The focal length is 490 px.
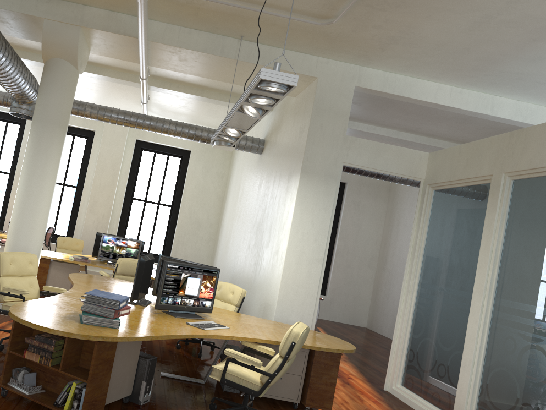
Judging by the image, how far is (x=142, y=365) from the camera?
4.30m

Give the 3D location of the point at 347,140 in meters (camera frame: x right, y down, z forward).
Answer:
(1.03, -0.92, 7.25)

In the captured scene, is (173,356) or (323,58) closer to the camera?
(173,356)

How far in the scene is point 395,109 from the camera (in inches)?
359

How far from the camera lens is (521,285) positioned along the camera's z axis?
5.51m

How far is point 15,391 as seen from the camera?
11.7ft

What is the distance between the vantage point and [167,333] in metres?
4.04

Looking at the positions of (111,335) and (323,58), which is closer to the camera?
(111,335)

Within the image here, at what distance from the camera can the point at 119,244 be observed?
918 centimetres

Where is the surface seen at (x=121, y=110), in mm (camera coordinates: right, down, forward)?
(-2927, -1848, 9190)

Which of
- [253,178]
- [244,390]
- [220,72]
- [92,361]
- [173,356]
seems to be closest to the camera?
[92,361]

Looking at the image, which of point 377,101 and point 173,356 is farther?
point 377,101

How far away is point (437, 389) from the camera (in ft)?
20.9

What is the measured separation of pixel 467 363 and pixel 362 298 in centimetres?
879

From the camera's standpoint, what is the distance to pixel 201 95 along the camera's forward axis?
9.44 meters

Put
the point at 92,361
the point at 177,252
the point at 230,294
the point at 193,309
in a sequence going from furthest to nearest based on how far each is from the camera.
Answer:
the point at 177,252, the point at 230,294, the point at 193,309, the point at 92,361

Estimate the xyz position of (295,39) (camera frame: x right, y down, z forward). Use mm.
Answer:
(286, -2216, 6724)

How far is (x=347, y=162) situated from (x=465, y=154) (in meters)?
1.44

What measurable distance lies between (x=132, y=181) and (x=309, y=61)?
7678 millimetres

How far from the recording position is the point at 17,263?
16.7 ft

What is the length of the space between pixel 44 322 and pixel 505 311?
463 centimetres

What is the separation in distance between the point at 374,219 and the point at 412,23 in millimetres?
9282

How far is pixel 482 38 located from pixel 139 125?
5842 mm
